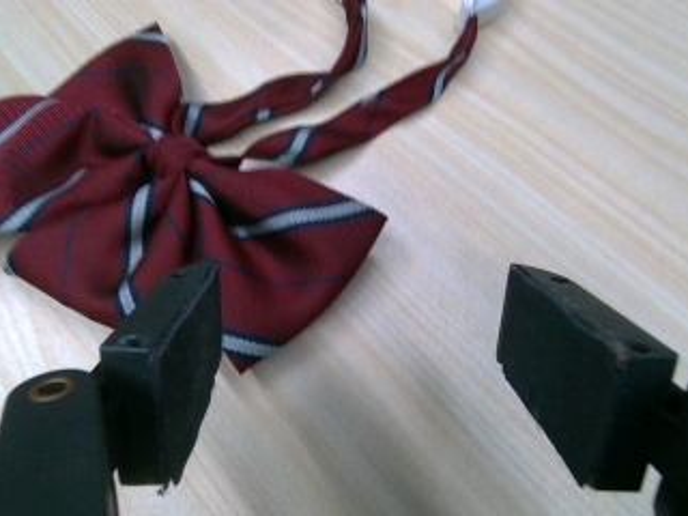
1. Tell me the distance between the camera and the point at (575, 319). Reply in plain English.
From the lens, the point at (575, 319) is about 76 millimeters away.
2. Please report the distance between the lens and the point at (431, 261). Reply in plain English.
The camera depth at the point at (431, 261) is 145 millimeters.
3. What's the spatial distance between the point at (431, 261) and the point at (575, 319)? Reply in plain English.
Going straight from the point at (431, 261) to the point at (575, 319) covers 70 millimeters.
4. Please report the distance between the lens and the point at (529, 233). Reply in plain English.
The depth of the point at (529, 233) is 150 millimeters.
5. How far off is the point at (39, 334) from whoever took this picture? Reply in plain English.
Judging by eye, the point at (39, 334) is 131 millimeters from the camera.
